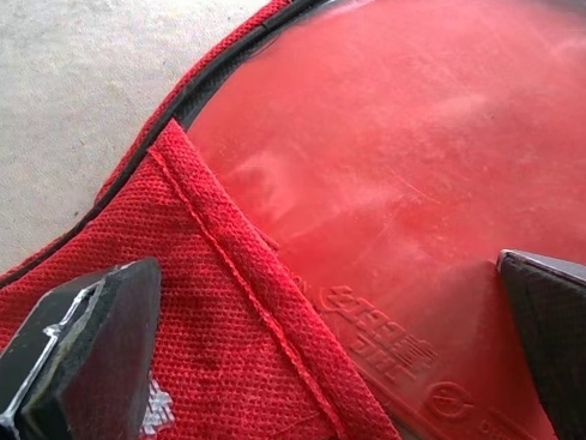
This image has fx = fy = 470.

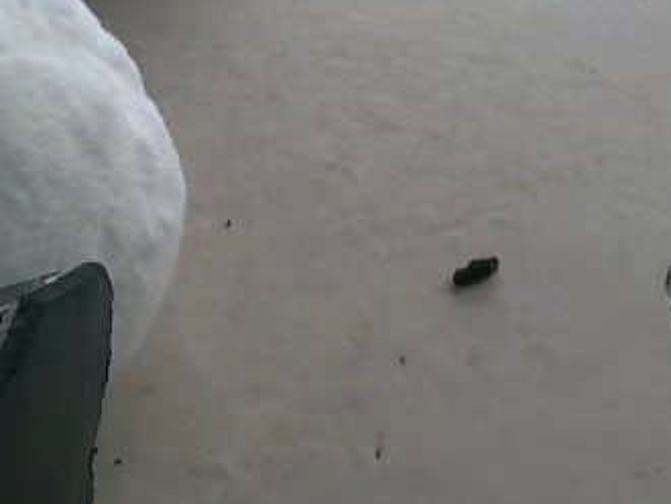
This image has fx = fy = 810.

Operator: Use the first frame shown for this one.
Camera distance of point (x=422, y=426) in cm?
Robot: About 8.8 cm.
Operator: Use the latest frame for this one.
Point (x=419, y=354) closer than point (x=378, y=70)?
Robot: Yes.
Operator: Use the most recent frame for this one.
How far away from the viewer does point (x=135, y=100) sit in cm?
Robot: About 11.6 cm.
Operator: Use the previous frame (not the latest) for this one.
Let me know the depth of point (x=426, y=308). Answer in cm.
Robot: About 9.8 cm.
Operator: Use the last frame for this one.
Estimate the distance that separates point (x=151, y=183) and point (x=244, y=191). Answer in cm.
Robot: About 4.5 cm.
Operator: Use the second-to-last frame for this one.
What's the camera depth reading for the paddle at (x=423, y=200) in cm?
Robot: About 10.9 cm.
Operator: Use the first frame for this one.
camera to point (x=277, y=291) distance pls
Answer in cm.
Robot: About 9.4 cm.
